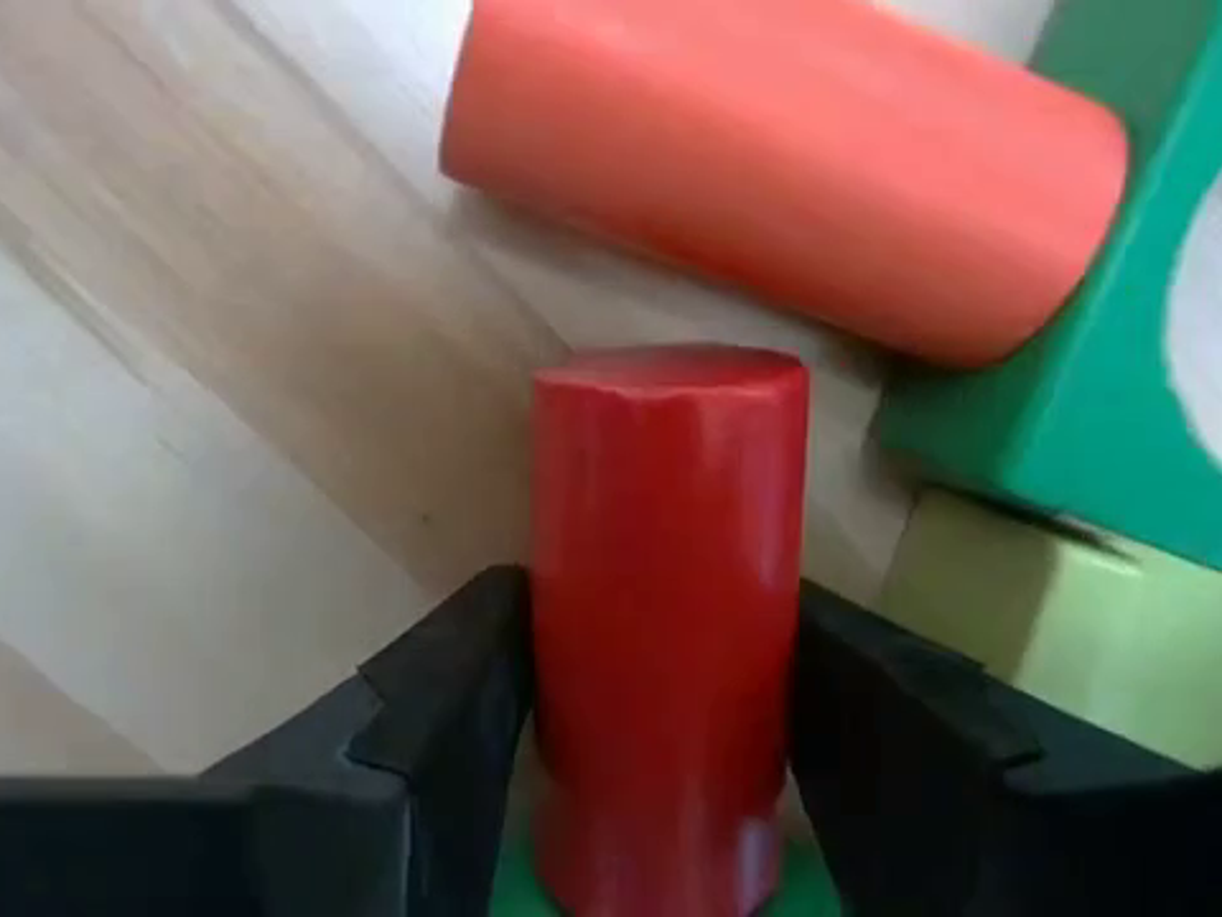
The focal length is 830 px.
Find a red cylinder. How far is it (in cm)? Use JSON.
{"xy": [663, 587], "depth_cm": 8.1}
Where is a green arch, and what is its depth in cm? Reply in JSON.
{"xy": [1159, 278], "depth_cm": 7.9}
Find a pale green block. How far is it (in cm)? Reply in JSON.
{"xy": [1129, 648], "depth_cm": 8.7}
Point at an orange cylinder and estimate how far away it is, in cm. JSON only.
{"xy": [785, 164], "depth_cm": 7.4}
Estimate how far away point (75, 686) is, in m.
0.108
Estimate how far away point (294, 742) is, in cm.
6.3
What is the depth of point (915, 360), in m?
0.104
